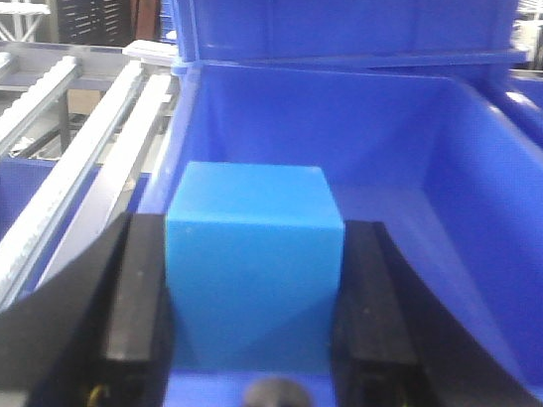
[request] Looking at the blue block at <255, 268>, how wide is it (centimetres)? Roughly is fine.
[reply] 3 centimeters
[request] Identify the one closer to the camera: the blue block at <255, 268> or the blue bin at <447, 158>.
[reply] The blue block, it seems.
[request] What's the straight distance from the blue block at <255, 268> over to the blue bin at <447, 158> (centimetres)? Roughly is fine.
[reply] Looks like 57 centimeters.
